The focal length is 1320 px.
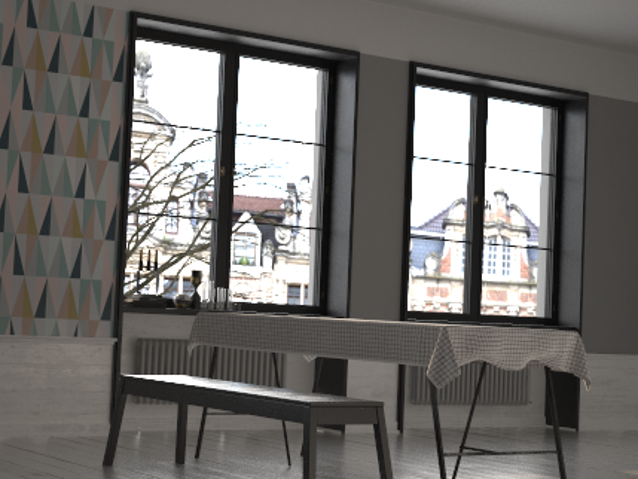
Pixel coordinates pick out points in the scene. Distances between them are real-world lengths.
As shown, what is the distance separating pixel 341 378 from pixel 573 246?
8.32 feet

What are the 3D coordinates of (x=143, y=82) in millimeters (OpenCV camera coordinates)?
(-5881, -5279, 43856)

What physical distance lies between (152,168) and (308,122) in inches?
272

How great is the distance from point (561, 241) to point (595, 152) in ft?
2.46

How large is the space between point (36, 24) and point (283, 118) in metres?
39.9

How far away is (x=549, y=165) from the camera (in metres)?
10.8

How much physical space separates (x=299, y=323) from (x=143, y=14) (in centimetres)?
275

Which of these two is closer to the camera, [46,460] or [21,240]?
[46,460]

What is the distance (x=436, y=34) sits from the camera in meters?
9.68

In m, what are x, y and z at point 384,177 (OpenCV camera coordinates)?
(0.45, -0.43, 9.35)

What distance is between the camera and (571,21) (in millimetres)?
9820

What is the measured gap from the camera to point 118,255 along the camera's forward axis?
26.2 ft

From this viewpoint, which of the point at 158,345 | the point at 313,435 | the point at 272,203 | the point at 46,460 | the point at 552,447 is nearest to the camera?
the point at 313,435

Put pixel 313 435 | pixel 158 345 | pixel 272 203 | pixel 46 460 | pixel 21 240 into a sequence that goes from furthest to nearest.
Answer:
pixel 272 203 > pixel 158 345 > pixel 21 240 > pixel 46 460 > pixel 313 435

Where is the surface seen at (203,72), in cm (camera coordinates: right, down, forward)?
(-401, -579, 4536)

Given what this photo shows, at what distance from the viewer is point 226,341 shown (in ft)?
22.2

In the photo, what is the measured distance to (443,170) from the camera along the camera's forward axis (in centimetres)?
5221

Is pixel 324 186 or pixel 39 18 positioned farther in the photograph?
pixel 324 186

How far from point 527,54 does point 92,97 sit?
12.4ft

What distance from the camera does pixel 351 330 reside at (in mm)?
6007

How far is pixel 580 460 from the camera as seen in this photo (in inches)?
323

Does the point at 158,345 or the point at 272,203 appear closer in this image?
the point at 158,345

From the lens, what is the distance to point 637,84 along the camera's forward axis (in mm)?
11017
